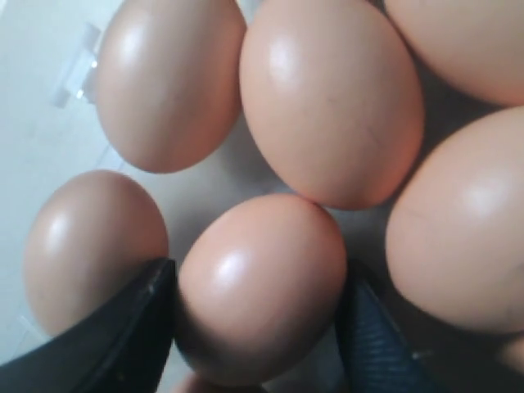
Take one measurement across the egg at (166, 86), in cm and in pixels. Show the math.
Physical size: about 4.0 cm
Edge pixels: (96, 86), (238, 86)
Apparent size = 238 - 96 = 142 px
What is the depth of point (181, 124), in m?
0.106
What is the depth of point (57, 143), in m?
0.180
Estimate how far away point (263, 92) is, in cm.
9.6
